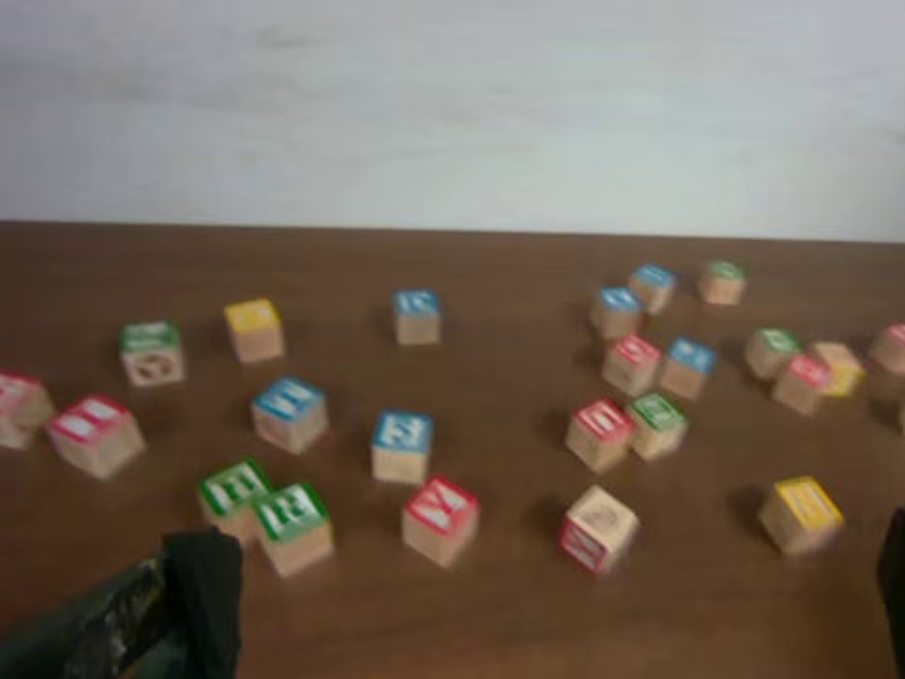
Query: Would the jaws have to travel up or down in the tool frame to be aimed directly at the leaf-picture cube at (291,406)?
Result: Down.
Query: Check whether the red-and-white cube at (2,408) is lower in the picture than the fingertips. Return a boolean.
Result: False.
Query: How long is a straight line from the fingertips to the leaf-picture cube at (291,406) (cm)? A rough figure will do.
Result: 32 cm.
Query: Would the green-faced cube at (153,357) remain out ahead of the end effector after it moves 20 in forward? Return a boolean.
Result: False
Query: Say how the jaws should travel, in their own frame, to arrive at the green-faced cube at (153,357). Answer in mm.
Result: Left: 256 mm, then down: 115 mm, then forward: 284 mm.
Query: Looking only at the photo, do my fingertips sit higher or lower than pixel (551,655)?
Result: Higher.
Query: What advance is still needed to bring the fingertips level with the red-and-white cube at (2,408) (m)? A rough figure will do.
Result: 0.22 m.
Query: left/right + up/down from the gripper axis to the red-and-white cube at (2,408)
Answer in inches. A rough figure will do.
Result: Left: 12 in, then down: 5 in.
